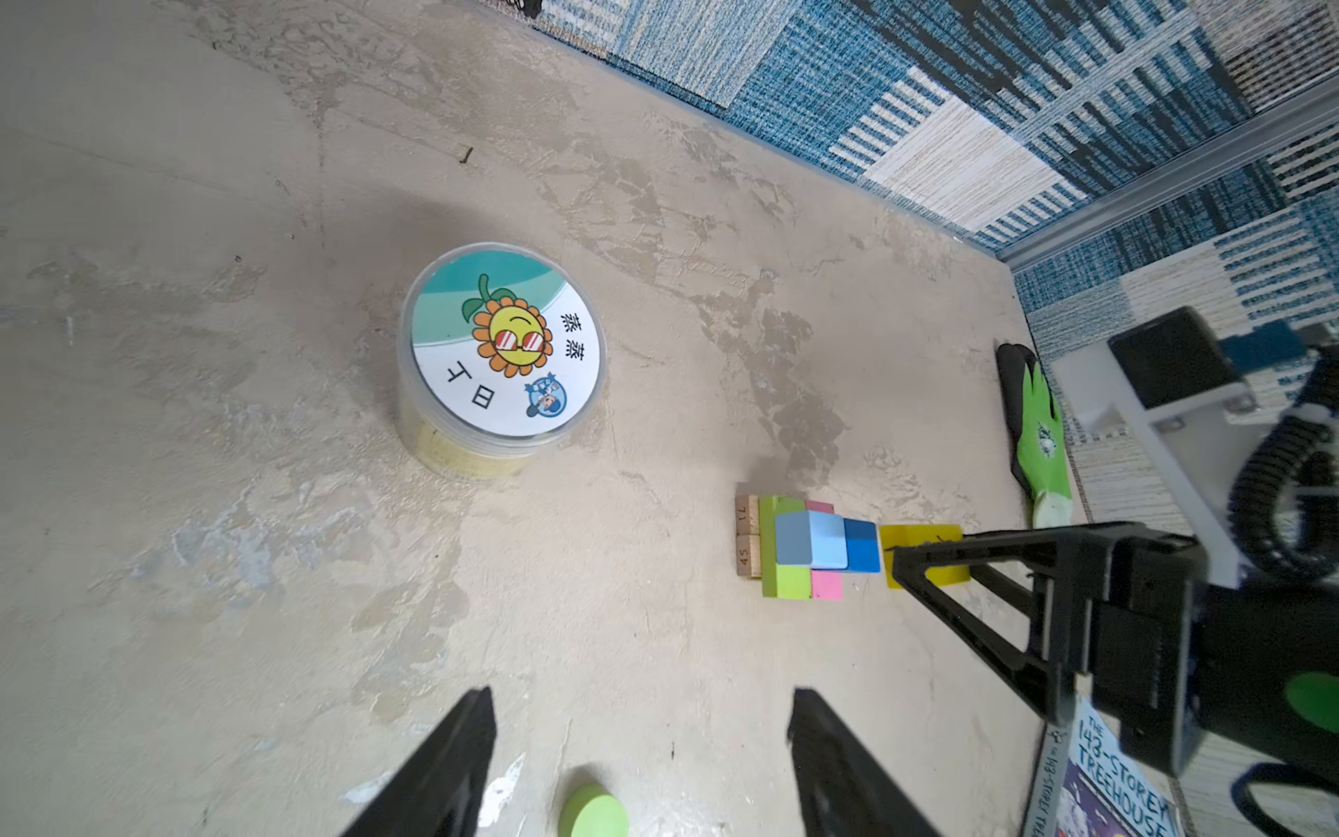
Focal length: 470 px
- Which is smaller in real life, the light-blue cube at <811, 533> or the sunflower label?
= light-blue cube
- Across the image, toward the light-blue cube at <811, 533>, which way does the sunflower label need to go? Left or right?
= right
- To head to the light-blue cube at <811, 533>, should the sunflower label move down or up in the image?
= down
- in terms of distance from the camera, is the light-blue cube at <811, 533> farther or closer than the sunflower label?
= farther
